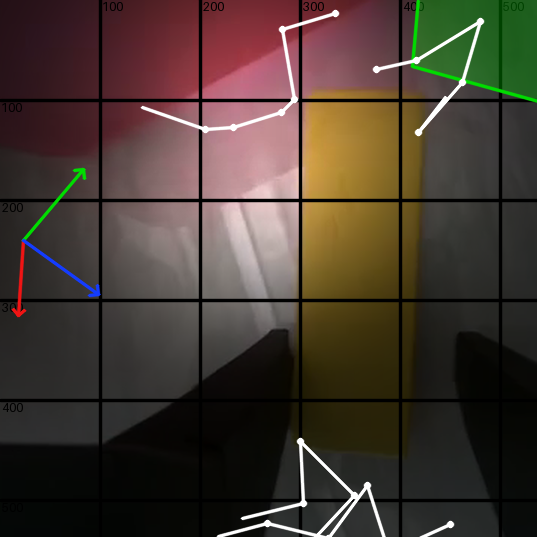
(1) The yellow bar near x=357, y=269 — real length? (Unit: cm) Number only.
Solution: 7.7
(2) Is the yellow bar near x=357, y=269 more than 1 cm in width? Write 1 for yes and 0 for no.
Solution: 1
